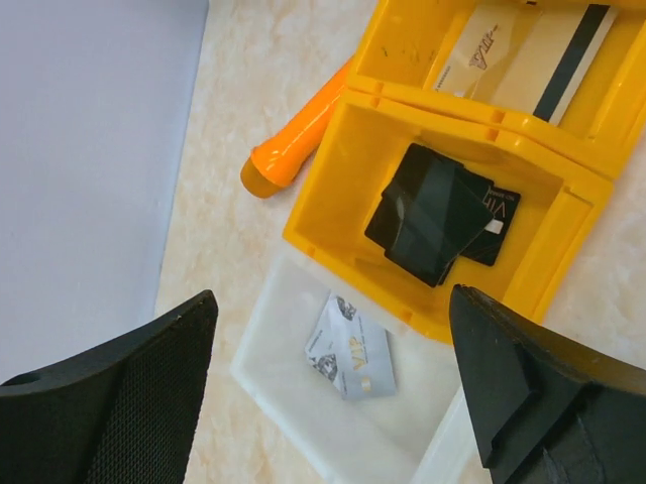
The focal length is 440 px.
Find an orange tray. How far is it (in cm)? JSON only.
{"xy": [320, 193], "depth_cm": 32.8}
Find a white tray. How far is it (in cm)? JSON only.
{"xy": [279, 374], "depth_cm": 36.1}
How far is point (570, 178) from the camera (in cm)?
23.7
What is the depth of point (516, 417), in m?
0.094
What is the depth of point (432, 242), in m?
0.332
